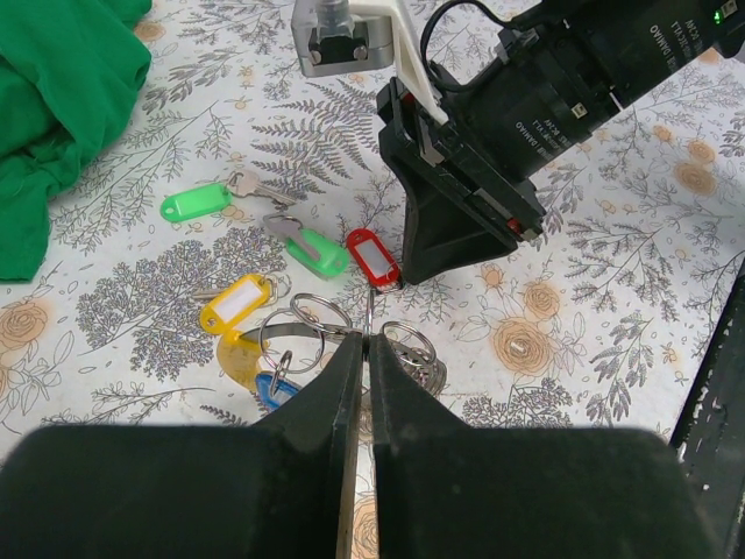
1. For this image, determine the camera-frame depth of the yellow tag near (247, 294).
About 0.284 meters.
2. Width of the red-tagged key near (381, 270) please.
About 0.021 meters.
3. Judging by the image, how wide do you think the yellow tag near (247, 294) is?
About 0.021 meters.
